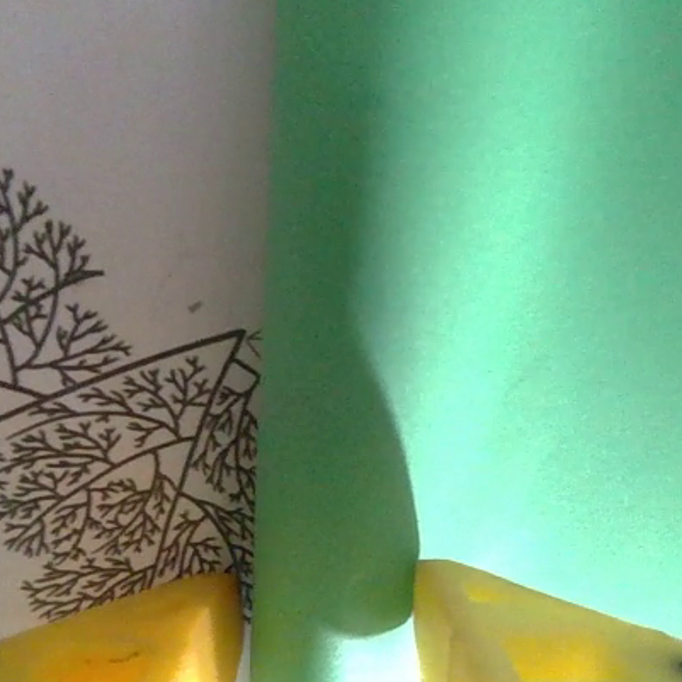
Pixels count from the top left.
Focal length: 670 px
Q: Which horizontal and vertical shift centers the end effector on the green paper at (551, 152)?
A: 2.9 centimetres right, 5.8 centimetres up.
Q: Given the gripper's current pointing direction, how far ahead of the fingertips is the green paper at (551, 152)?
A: Roughly 1.7 centimetres.
